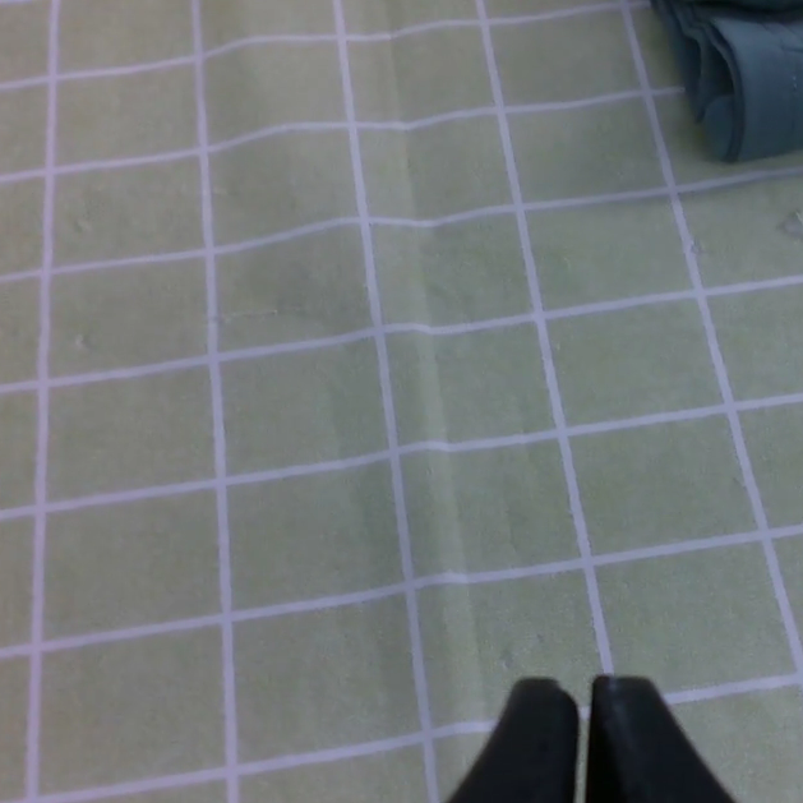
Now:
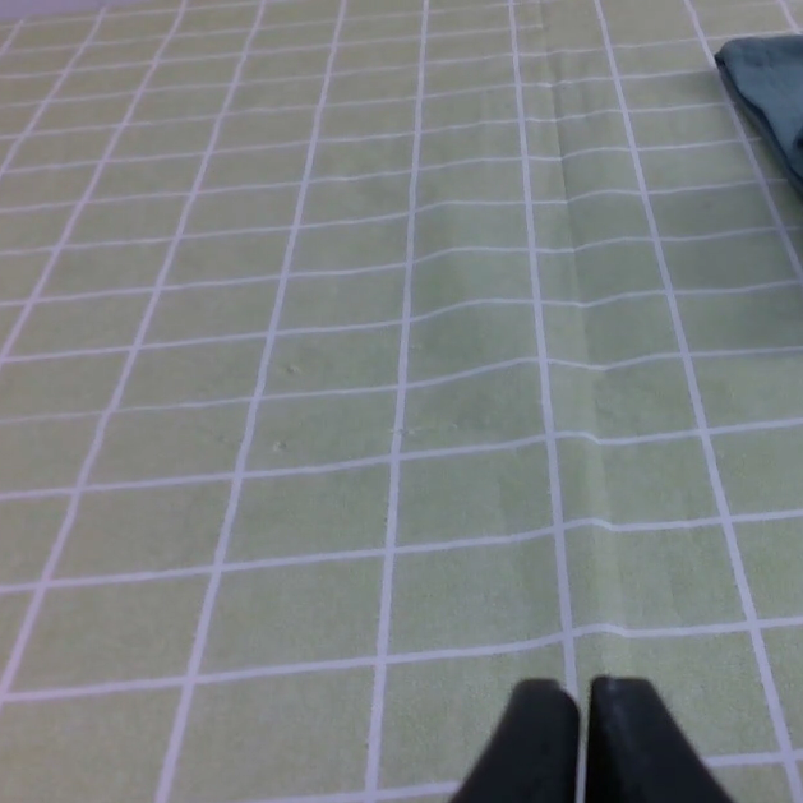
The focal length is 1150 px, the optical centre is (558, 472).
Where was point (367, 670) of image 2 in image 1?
[213, 631]
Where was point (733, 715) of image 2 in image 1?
[567, 666]
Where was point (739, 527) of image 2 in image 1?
[575, 442]
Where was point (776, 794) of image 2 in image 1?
hidden
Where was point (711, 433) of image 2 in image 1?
[547, 318]
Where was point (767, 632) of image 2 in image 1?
[600, 570]
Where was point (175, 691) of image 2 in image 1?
[23, 661]
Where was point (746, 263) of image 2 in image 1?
[585, 64]
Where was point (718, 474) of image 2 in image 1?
[554, 373]
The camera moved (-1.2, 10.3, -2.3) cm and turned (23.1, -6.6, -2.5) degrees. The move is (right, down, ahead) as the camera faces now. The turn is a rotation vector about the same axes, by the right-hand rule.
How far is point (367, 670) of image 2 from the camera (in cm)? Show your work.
Same point in image 1: (213, 631)
Lens distortion: small
Without the rotation = (213, 631) rotated by (-23.1, 6.6, 2.5) degrees = (297, 1133)
Parallax in y = 1133 - 670 = 463 px
Pixels from centre = 1133 - 472 = 661 px
Depth = (focal length × move down - pixels from centre × move ahead) / parallax = (1150 × 10.3 - 661 × (-2.3)) / 463 = (11845 - (-1520.3)) / 463 = 13365.3 / 463 = 28.9 cm
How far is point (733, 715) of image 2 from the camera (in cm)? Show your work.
Same point in image 1: (567, 666)
Lens distortion: small
Without the rotation = (567, 666) rotated by (-23.1, 6.6, 2.5) degrees = (694, 1218)
Parallax in y = 1218 - 715 = 503 px
Pixels from centre = 1218 - 472 = 746 px
Depth = (focal length × move down - pixels from centre × move ahead) / parallax = (1150 × 10.3 - 746 × (-2.3)) / 503 = (11845 - (-1715.8)) / 503 = 13560.8 / 503 = 27.0 cm
